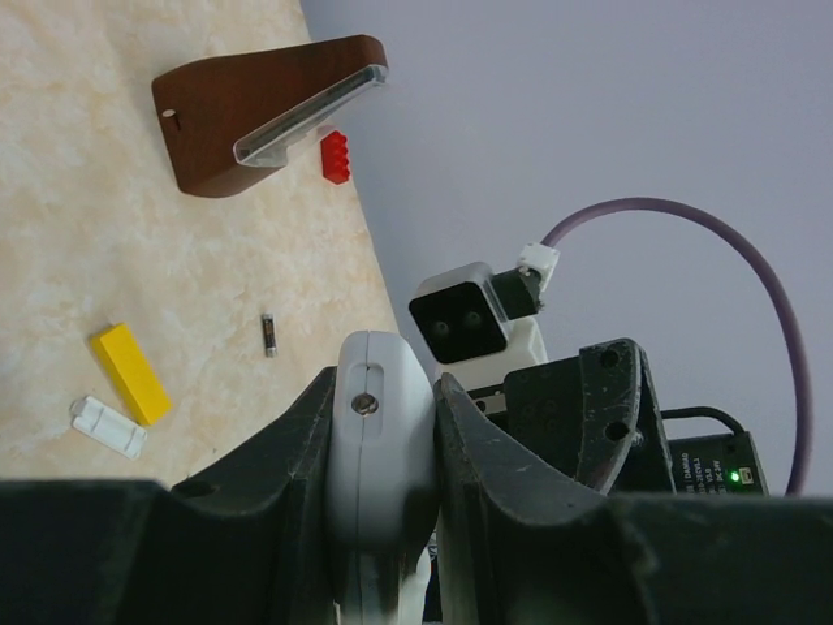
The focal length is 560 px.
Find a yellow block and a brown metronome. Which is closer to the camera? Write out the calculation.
Yellow block: at (117, 350), depth ≈ 40.5 cm
Brown metronome: at (244, 103), depth ≈ 46.2 cm
Comparison: 40.5 < 46.2
Closer: yellow block
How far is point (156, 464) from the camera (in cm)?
42.9
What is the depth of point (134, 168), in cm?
46.2
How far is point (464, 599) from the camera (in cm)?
7.6
